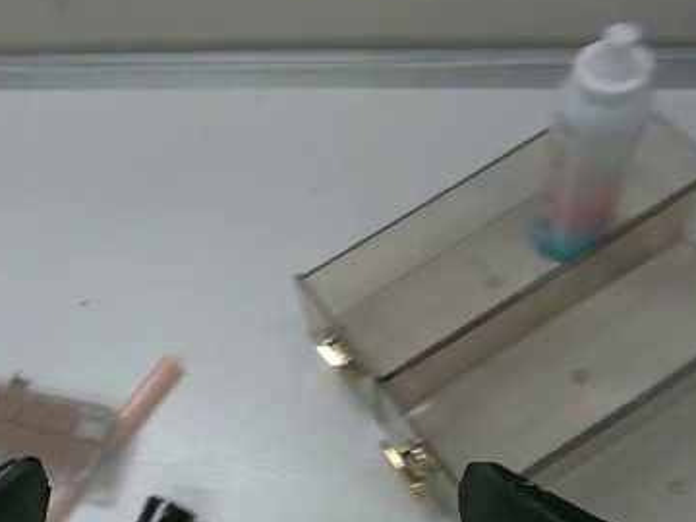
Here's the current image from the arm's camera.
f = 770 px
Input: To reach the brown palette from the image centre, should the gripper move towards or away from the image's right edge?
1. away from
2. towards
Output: 1. away from
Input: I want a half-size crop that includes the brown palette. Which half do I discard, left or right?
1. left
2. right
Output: 2. right
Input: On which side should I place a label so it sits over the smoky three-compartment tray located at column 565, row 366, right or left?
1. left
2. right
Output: 2. right
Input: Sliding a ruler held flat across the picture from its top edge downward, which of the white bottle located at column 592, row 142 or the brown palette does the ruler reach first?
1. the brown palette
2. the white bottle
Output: 2. the white bottle
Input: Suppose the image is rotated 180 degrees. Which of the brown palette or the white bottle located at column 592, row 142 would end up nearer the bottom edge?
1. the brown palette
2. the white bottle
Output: 2. the white bottle
